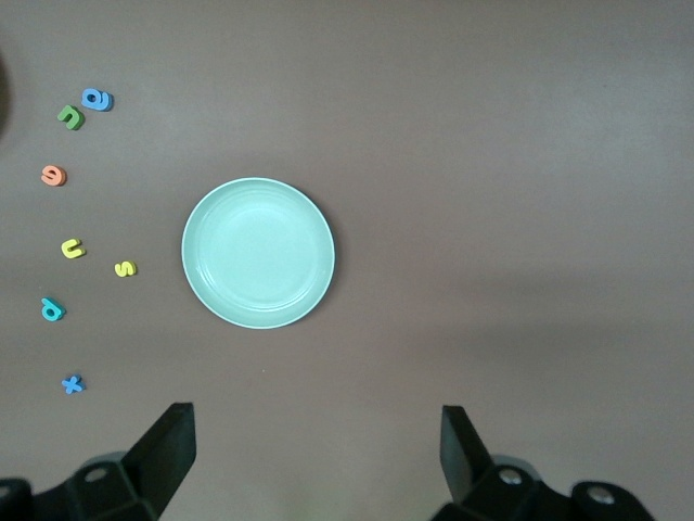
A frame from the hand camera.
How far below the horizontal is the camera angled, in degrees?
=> 79
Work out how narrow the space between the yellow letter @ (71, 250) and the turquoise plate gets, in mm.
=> 144
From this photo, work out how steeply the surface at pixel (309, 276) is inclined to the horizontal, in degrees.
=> 21
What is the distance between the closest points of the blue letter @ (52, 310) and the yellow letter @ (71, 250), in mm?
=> 66
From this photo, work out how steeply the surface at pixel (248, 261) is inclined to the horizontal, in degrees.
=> 1
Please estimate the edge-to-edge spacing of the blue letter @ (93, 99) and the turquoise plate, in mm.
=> 164
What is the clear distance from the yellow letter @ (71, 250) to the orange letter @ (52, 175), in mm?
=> 72
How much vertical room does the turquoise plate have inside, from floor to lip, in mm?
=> 20
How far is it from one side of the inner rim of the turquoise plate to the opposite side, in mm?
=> 188
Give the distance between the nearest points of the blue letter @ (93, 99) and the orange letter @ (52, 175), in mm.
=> 87
